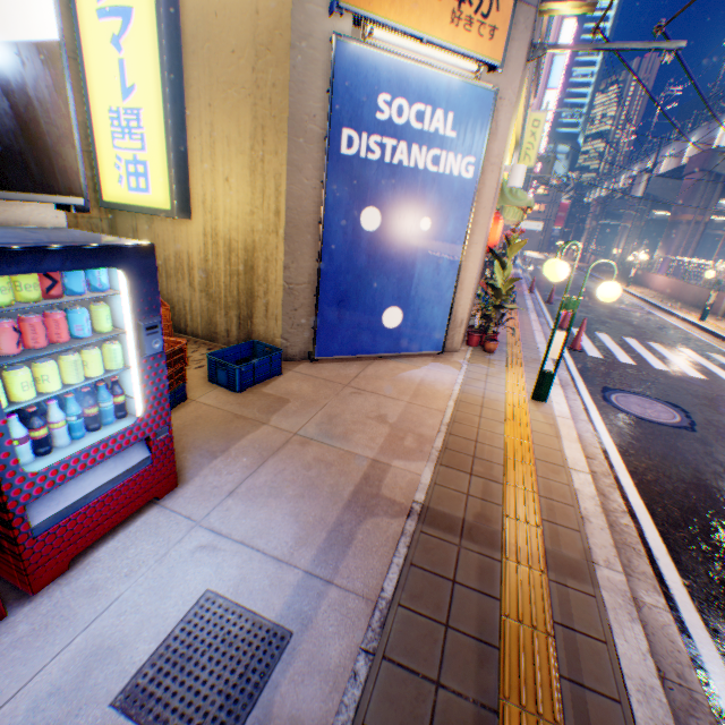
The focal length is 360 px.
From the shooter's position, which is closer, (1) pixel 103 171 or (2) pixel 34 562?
(2) pixel 34 562

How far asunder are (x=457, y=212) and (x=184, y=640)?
6.36 meters

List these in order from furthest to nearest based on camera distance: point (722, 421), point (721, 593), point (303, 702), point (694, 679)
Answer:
point (722, 421)
point (721, 593)
point (694, 679)
point (303, 702)

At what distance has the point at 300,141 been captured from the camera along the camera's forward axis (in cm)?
498

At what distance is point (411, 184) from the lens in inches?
222

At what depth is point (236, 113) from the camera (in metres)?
5.05

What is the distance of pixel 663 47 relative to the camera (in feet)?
18.7

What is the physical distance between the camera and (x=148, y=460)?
2836 millimetres

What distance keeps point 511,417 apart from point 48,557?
504 cm

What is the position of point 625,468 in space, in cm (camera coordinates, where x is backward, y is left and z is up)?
(-469, -341, -137)

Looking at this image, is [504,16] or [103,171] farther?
[103,171]

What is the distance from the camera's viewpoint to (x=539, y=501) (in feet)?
11.8

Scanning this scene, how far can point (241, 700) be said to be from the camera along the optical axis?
1897mm

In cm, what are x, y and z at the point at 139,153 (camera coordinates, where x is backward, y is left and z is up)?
(-546, 335, 315)

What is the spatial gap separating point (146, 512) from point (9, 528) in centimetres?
97

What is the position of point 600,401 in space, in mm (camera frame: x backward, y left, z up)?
(-6609, -4348, -713)

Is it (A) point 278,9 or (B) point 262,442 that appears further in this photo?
(A) point 278,9

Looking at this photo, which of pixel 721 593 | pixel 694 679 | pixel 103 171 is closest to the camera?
pixel 694 679

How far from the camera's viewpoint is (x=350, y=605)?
7.95ft

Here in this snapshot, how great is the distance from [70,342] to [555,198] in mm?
81359

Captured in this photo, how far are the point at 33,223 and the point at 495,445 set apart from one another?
4798 millimetres

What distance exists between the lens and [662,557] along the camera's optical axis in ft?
11.1

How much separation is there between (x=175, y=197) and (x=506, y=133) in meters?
5.54
